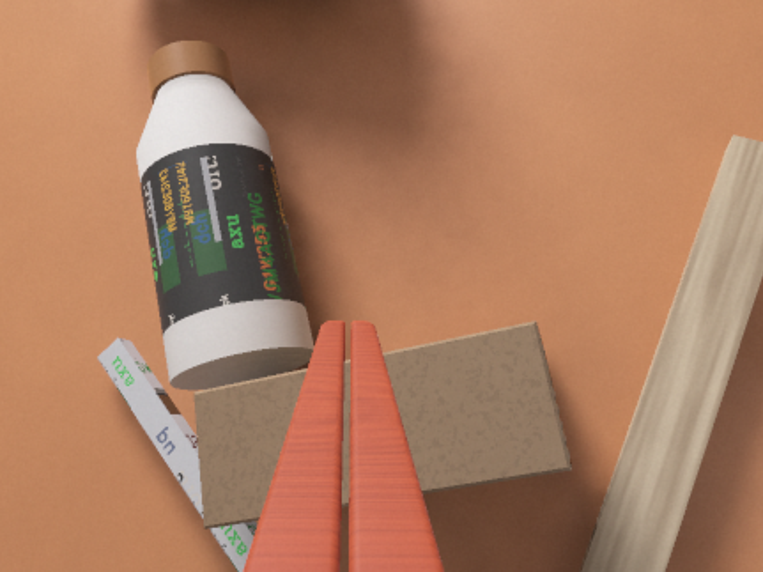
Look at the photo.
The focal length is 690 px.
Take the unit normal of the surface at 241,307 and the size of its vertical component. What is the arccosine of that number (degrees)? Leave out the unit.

30

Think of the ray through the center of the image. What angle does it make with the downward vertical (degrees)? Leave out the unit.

20

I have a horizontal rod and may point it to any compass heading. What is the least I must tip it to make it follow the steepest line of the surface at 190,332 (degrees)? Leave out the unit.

12

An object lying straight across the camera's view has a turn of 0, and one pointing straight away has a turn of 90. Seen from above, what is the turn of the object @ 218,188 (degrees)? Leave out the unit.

75

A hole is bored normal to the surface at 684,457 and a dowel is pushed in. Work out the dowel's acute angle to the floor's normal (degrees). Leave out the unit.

0

